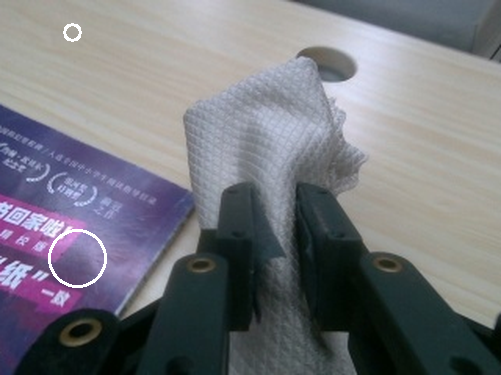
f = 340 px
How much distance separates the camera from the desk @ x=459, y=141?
9.3 inches
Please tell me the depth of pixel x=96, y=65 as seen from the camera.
9.8 inches
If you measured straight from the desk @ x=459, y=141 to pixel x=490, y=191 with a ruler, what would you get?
1.6 inches
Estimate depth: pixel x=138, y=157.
8.0 inches
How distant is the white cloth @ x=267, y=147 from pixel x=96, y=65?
8.4 inches
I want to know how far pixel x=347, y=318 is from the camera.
3.0 inches
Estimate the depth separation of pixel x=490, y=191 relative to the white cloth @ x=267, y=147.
4.7 inches
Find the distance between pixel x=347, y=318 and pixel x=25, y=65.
10.9 inches
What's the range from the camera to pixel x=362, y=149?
8.8 inches
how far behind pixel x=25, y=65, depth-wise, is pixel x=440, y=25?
50.0 inches
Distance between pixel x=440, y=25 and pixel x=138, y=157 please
68.5 inches
